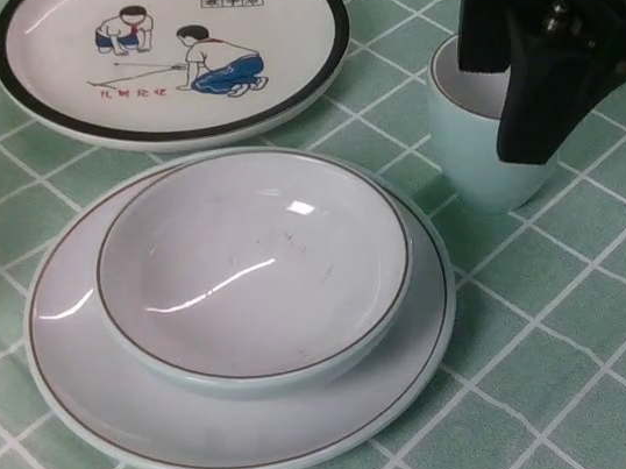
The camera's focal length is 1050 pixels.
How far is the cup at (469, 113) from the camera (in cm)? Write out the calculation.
Actual span ≈ 8.9 cm
Edge pixels: (434, 52), (521, 204)
Apparent span = √((521 - 434)² + (204 - 52)²) = 175 px
Depth = focal length · actual span / apparent span = 1050 · 8.9 / 175 = 53.4 cm
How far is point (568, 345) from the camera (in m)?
0.47
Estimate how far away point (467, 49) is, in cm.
43.0
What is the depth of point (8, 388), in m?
0.44
